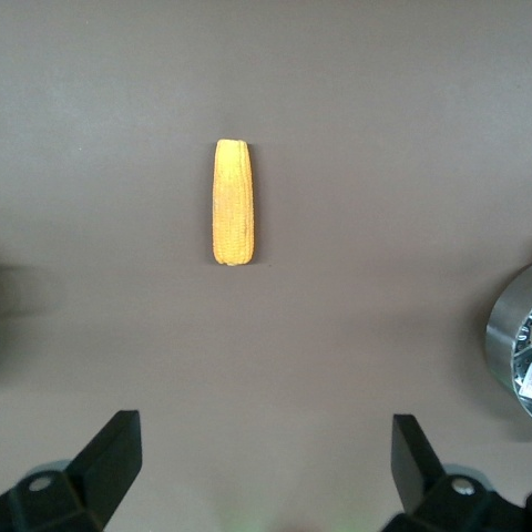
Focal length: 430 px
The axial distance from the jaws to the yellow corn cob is 37 centimeters.
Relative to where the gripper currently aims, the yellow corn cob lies 6 centimeters to the left and 10 centimeters up.
